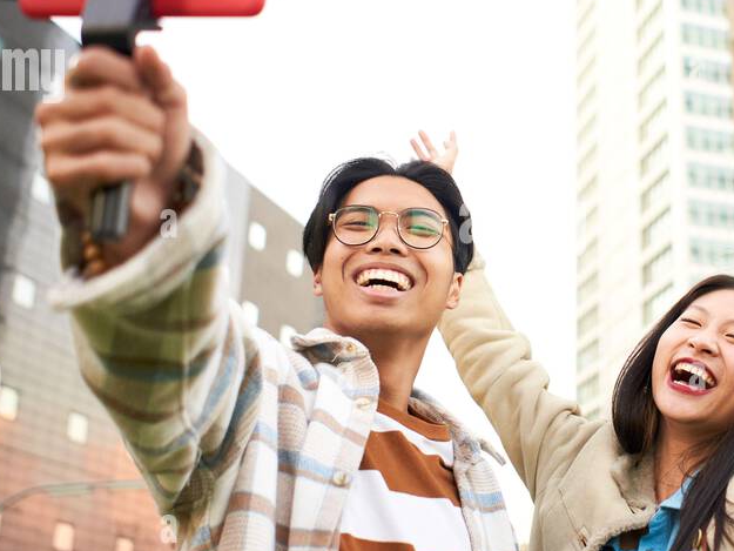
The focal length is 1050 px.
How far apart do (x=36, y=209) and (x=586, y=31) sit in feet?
151

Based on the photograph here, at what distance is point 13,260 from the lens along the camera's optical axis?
3853cm

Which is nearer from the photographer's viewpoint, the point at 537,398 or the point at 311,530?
the point at 311,530

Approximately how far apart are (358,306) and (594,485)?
2.50ft

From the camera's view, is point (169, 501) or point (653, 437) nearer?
point (169, 501)

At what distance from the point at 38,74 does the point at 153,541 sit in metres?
19.0

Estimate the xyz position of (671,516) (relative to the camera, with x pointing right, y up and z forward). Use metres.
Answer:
(0.72, -0.57, 2.40)

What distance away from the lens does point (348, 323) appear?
2.35 meters

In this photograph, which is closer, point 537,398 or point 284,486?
point 284,486

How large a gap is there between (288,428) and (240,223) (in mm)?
39957

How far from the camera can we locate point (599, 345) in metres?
67.4

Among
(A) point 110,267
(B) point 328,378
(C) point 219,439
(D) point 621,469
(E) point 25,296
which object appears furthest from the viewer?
(E) point 25,296

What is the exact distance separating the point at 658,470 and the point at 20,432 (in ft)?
124

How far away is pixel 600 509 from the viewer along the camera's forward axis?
8.10 ft

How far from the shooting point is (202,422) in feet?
5.34

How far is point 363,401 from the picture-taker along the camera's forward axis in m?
2.14

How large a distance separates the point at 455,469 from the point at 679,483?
0.62 metres

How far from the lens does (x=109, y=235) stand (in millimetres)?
1117

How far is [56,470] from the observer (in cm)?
3949

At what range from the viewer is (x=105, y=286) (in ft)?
4.17

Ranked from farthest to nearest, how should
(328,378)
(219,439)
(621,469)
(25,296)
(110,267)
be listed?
1. (25,296)
2. (621,469)
3. (328,378)
4. (219,439)
5. (110,267)

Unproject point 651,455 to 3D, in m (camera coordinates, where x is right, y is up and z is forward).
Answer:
(0.74, -0.47, 2.65)

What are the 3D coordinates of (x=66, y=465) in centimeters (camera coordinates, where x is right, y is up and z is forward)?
(-1066, -686, 3977)
